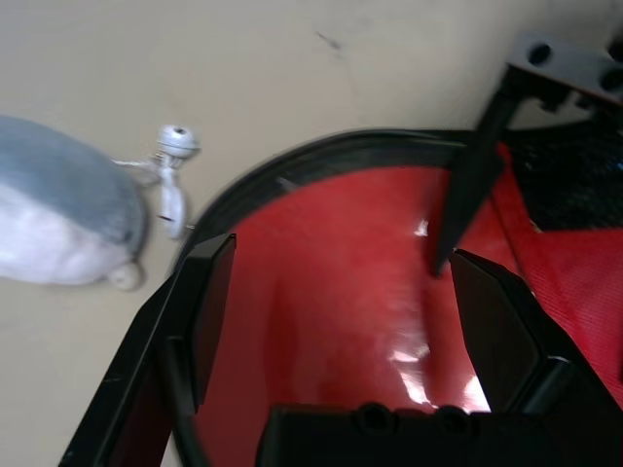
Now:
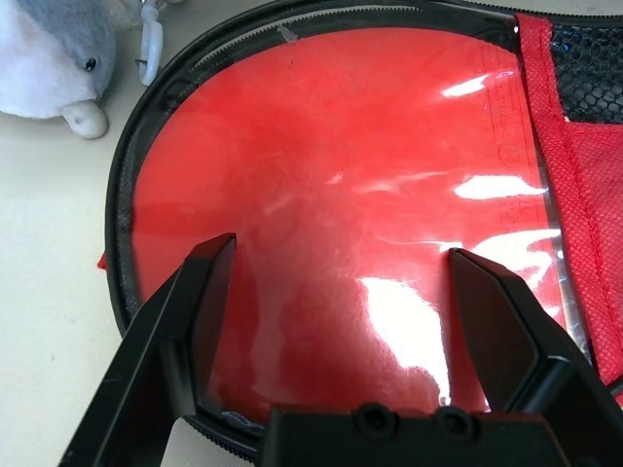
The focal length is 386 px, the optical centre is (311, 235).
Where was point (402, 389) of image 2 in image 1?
out of view
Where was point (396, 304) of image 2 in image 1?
hidden
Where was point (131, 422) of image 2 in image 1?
on the gripper
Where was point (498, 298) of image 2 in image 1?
on the gripper
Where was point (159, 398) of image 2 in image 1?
on the gripper
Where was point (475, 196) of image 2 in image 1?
hidden
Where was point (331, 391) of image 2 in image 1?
out of view
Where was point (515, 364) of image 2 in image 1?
on the gripper
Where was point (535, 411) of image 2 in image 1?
on the gripper
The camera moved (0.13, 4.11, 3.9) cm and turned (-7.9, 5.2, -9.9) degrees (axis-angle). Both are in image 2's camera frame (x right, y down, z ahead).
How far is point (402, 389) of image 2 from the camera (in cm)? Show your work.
In image 1: out of view, so can't triangulate
Depth ≈ 12.1 cm
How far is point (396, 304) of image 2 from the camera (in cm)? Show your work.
In image 1: hidden, so can't triangulate
Depth ≈ 12.8 cm
